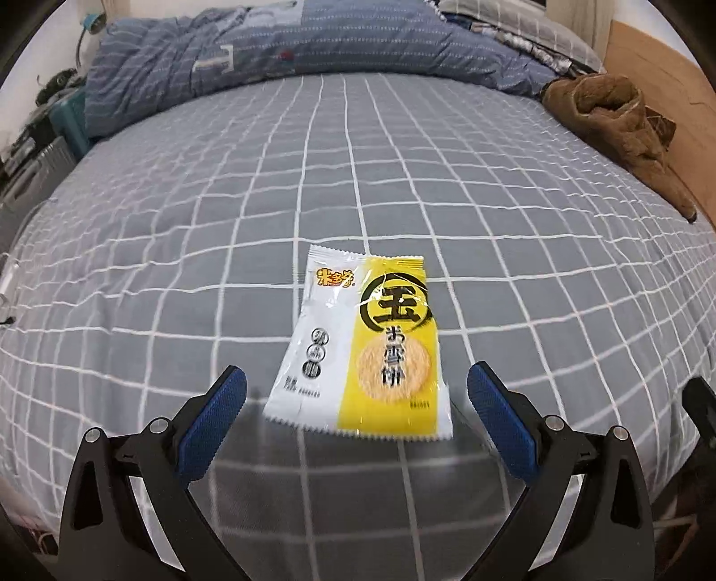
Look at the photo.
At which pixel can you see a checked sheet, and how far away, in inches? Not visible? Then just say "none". column 537, row 277, 6.8 in
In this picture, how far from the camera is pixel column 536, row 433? 2.4 in
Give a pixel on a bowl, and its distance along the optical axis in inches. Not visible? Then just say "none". none
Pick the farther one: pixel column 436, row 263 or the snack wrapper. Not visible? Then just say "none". pixel column 436, row 263
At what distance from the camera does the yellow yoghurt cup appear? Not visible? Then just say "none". none
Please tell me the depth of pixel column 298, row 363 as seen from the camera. 5.6 in
